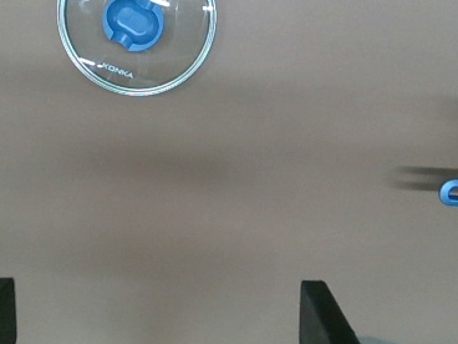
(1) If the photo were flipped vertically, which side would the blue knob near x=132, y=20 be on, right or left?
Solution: Left.
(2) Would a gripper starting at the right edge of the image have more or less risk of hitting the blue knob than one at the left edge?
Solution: Less.
